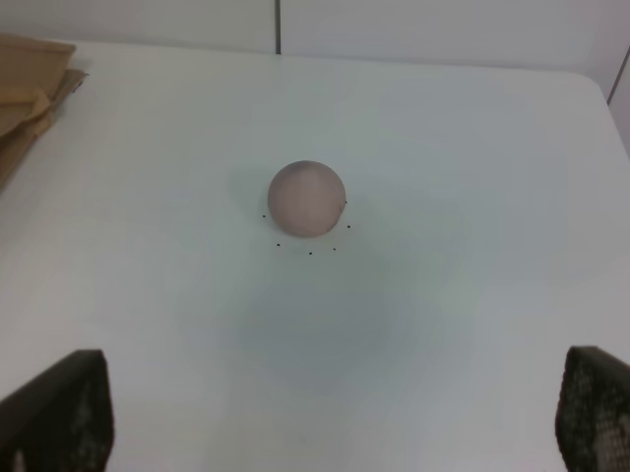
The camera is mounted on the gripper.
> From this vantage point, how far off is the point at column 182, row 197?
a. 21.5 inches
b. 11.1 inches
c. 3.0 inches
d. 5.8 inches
a
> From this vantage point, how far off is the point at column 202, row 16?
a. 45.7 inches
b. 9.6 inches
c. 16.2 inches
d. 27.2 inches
d
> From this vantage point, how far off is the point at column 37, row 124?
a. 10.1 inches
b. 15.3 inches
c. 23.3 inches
c
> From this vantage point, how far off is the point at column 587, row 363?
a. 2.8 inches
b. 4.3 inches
b
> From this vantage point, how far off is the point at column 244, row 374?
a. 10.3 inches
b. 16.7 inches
b
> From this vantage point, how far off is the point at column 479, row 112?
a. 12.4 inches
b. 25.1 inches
b
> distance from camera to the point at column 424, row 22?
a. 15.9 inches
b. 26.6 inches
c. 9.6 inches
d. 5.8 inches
b
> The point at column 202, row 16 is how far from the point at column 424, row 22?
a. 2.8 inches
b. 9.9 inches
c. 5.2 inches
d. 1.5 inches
b
